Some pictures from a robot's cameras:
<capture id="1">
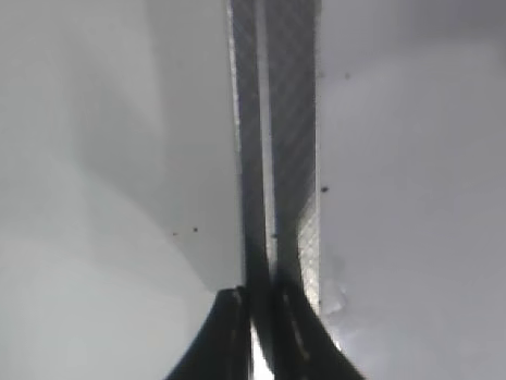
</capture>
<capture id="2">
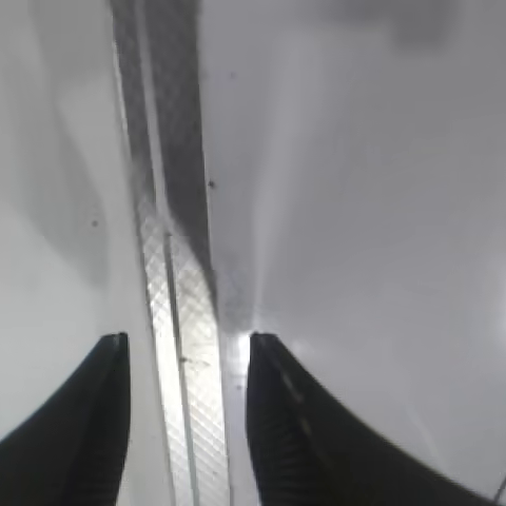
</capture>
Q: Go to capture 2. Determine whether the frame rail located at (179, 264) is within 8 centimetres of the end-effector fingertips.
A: yes
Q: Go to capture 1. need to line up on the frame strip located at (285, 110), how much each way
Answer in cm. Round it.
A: The offset is 0 centimetres to the right and 5 centimetres up.
